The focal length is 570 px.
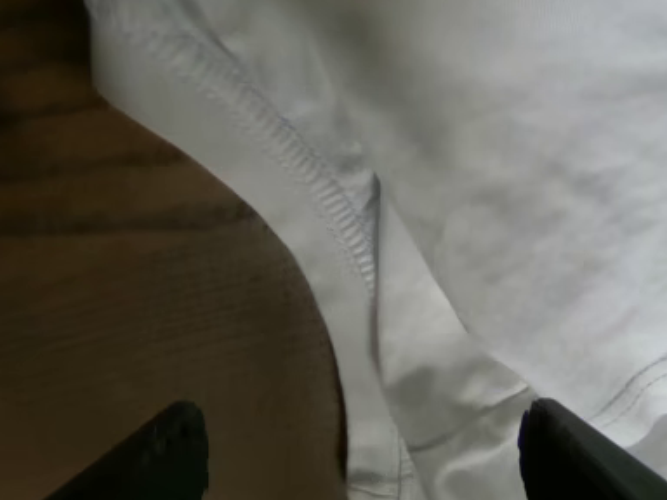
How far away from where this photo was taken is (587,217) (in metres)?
0.139

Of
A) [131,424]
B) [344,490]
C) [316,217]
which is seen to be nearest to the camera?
[316,217]

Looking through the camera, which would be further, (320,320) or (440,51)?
(320,320)

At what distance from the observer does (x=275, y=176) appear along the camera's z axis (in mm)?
145

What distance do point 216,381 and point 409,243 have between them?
7.4cm

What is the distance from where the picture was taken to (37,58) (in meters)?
0.130

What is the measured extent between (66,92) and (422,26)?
0.084 metres

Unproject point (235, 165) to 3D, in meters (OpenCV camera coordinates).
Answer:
(-0.025, -0.021, 0.144)

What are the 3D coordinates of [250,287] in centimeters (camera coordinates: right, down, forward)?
(-2.3, 1.0, 16.3)

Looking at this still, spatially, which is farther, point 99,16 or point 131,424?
point 131,424

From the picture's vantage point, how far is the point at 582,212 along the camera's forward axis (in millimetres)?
139

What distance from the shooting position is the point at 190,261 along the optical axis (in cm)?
15.7

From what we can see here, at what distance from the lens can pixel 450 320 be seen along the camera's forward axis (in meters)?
0.171

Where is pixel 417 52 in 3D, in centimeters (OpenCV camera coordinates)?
(1.8, -4.2, 11.9)

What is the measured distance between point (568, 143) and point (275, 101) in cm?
7.0

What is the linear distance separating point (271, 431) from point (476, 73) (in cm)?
13.1

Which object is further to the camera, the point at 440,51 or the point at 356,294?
the point at 356,294

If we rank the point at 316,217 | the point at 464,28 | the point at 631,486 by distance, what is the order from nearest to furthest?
1. the point at 631,486
2. the point at 464,28
3. the point at 316,217

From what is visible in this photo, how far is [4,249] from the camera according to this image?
0.499 ft

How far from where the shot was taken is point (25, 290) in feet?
0.521

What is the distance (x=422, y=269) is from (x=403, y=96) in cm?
5.5

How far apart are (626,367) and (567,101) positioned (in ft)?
0.300

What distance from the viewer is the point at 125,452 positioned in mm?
75
